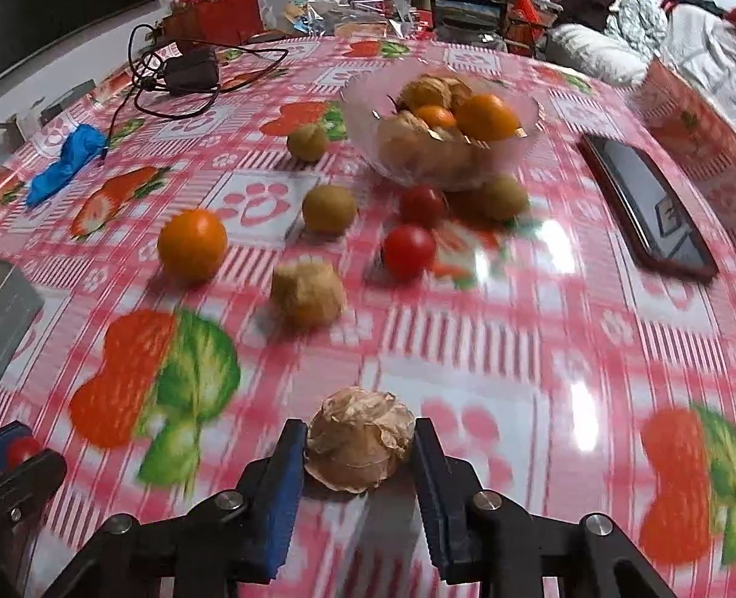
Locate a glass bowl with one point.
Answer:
[440,130]

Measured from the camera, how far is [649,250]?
0.174 meters

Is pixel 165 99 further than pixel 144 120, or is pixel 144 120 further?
pixel 165 99

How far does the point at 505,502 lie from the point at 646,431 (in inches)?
3.98

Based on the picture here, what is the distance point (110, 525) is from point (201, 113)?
36.7 cm

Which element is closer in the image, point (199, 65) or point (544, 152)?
point (544, 152)

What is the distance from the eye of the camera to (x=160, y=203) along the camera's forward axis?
0.716 ft

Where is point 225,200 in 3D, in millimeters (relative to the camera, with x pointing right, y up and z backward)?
(-87, 62, -215)

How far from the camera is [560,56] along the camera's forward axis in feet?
5.291

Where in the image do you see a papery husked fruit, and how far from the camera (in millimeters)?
[359, 448], 104 millimeters

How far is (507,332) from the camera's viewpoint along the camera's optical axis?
0.151m

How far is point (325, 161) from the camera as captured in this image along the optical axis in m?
0.237

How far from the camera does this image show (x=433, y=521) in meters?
0.073

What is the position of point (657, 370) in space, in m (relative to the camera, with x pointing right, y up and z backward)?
(0.138, -0.030, -0.136)

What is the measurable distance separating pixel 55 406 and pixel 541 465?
0.215 metres

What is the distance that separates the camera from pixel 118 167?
0.265m

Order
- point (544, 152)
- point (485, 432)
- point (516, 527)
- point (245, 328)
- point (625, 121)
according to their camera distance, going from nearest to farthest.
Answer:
point (516, 527)
point (485, 432)
point (245, 328)
point (544, 152)
point (625, 121)

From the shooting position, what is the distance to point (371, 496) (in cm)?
11.1
